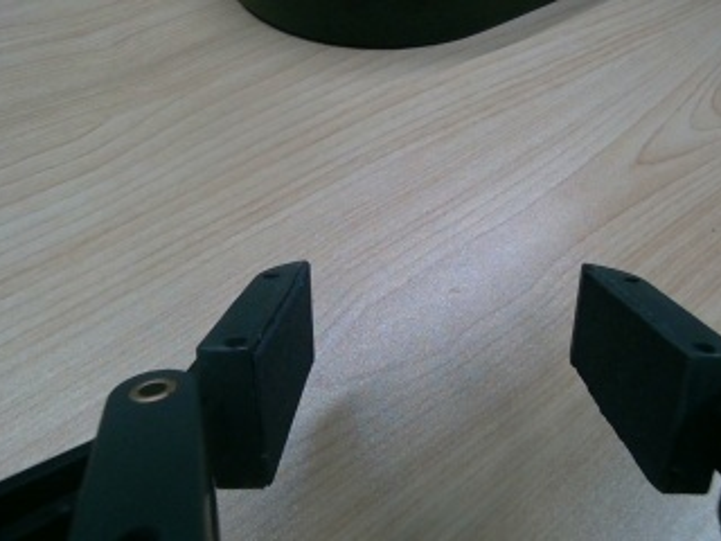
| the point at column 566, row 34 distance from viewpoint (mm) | 205 |
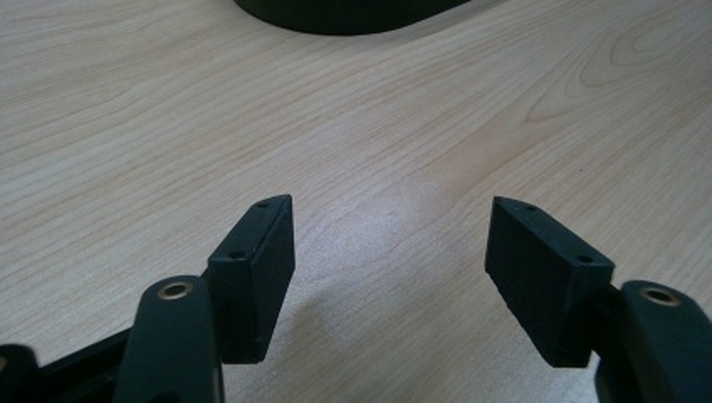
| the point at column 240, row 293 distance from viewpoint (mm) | 69 |
